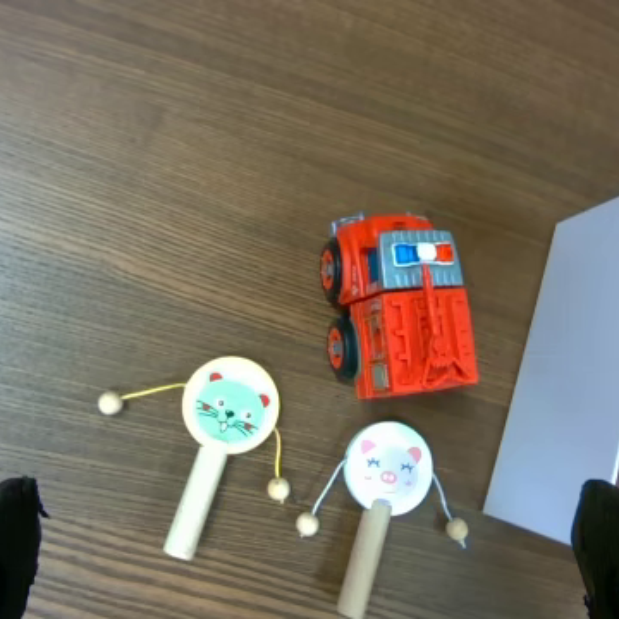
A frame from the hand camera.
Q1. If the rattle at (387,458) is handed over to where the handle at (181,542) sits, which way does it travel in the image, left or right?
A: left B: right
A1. A

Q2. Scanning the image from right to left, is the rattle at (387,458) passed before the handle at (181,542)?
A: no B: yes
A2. B

